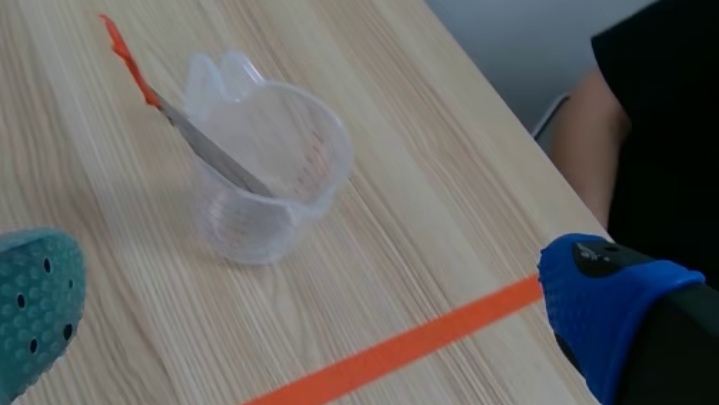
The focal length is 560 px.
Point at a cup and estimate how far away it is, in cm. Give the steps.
Position in the image: (279, 132)
Edge pixels: (262, 75), (280, 256)
Size in the image = sqrt((280 - 262)**2 + (256 - 75)**2) = 182 px
Physical size ~ 11.1 cm
Depth = focal length * physical size / size in the image = 560 * 11.1 / 182 = 34.2 cm
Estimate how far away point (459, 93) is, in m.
0.55
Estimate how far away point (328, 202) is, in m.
0.30
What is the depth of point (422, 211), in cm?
44.7
